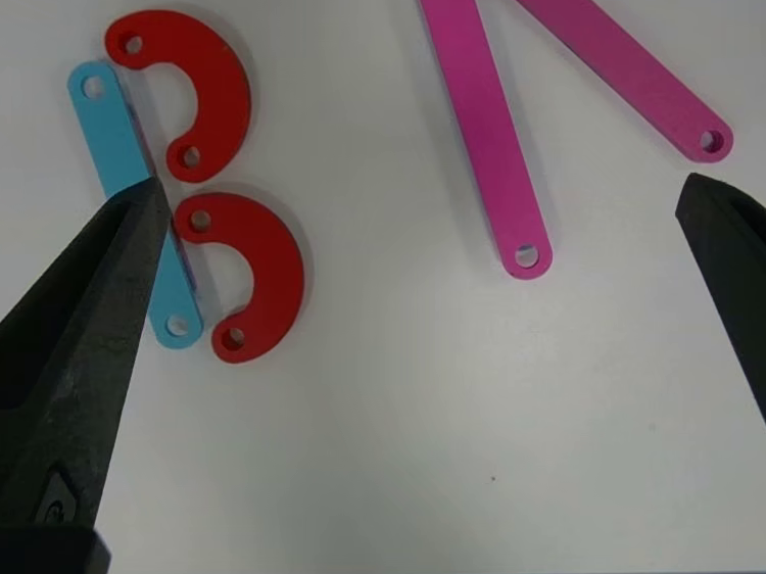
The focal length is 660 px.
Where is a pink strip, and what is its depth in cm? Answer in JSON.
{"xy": [481, 110], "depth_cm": 25.8}
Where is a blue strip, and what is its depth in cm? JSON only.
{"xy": [104, 113], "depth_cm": 26.2}
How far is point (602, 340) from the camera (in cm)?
27.5
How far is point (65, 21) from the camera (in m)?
0.274
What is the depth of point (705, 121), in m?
0.259
